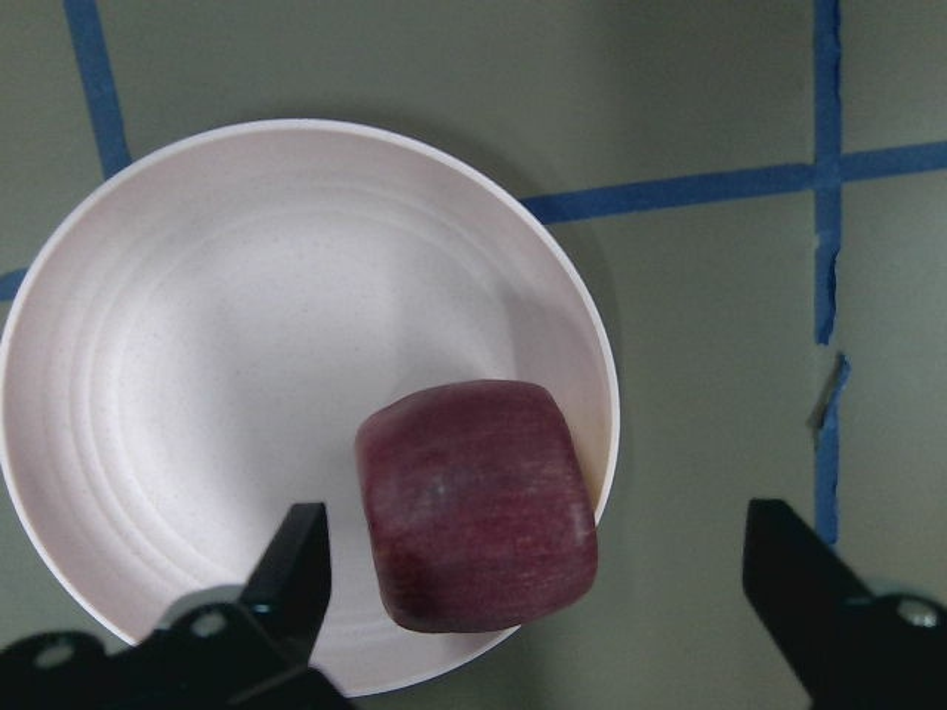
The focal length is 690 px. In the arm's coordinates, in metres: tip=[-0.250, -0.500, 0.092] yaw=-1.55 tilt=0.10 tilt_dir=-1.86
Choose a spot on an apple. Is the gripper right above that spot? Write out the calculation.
Apple: pixel (477, 502)
Where the gripper would land: (522, 477)
Error right in the image ≈ -0.012 m
Error up in the image ≈ -0.005 m
Image right, in the arm's axes = (cos(yaw), sin(yaw)) = (cos(-1.55), sin(-1.55)) = (0.021, -1.000)
Image up, in the arm's axes = (-sin(yaw), cos(yaw)) = (1.000, 0.021)
Move = error right × image right + error up × image up = -0.012 × (0.021, -1.000) + (-0.005) × (1.000, 0.021) = (-0.005, 0.012) m
Goal = tip + move = (-0.250, -0.500) + (-0.005, 0.012) = (-0.255, -0.488) m
Length of the move = √((-0.005)² + 0.012²) = 0.013 m
Lined up (within 0.02 m)? 0.013 < 0.02, so yes
